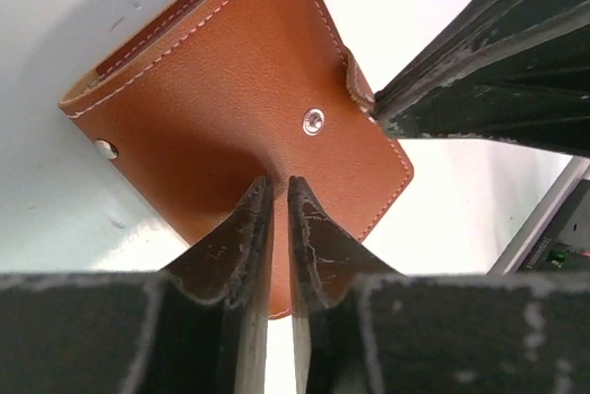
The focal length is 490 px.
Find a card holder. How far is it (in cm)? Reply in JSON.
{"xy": [226, 101], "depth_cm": 13.5}
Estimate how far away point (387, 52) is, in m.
0.216
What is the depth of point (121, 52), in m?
0.135
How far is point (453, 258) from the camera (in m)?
0.278
